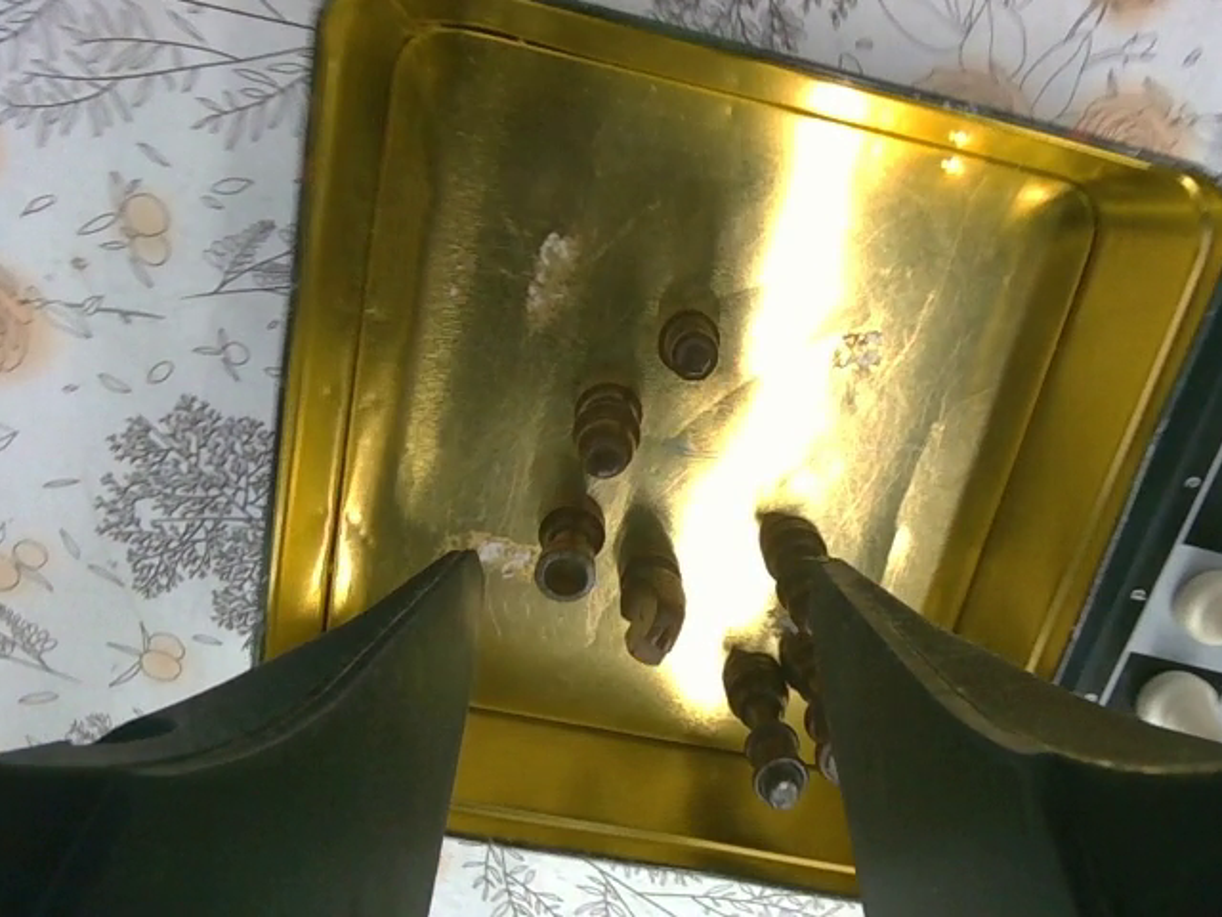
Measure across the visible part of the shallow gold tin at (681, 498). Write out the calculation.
Real span ≈ 18.1 cm
Edges: (589, 851), (794, 70)
Apparent span = √((794 − 589)² + (851 − 70)²) = 807 px
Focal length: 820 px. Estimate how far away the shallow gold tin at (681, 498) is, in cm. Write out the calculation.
Depth = focal length × real span / apparent span = 820 × 18.1 / 807 = 18.4 cm
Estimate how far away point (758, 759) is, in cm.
19.7
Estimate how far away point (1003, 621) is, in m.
0.199
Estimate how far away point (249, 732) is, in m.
0.070
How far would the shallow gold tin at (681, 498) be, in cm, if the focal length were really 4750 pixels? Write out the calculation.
Depth = focal length × real span / apparent span = 4750 × 18.1 / 807 = 106.5 cm
